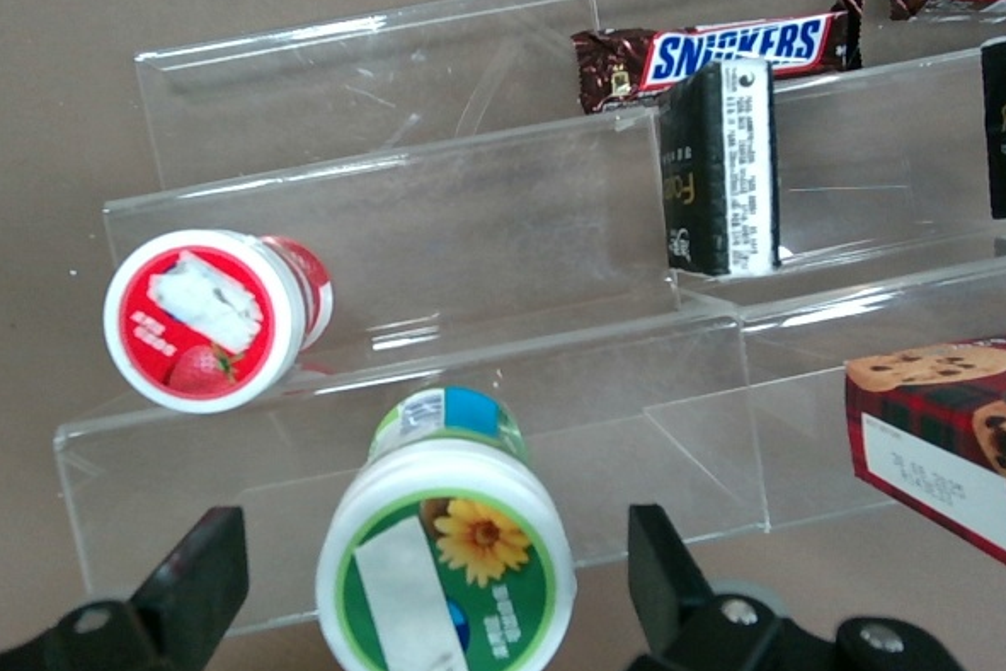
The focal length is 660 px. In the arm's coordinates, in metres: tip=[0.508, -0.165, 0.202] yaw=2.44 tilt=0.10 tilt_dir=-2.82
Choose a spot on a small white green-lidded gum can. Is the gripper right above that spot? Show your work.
Small white green-lidded gum can: pixel (445, 569)
Where the gripper would land: (439, 514)
Error right in the image ≈ 0.001 m
Error up in the image ≈ -0.003 m
Image right, in the arm's axes = (cos(yaw), sin(yaw)) = (cos(2.44), sin(2.44)) = (-0.764, 0.645)
Image up, in the arm's axes = (-sin(yaw), cos(yaw)) = (-0.645, -0.764)
Move = error right × image right + error up × image up = 0.001 × (-0.764, 0.645) + (-0.003) × (-0.645, -0.764) = (0.001, 0.003) m
Target = tip + move = (0.508, -0.165) + (0.001, 0.003) = (0.509, -0.162) m
Distance to move = √(0.001² + 0.003²) = 0.003 m
Lined up (within 0.02 m)? 0.003 < 0.02, so yes
